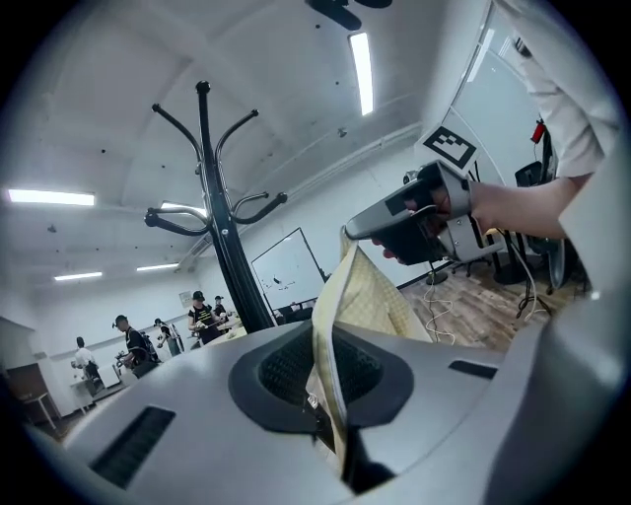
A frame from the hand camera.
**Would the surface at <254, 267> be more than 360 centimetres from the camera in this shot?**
no

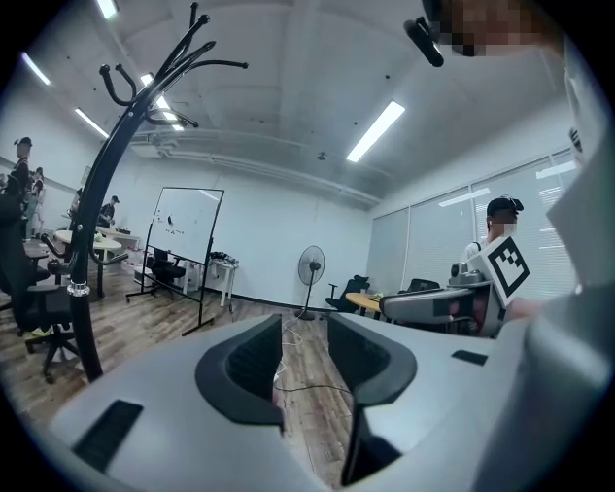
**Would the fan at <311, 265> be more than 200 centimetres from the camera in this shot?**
yes

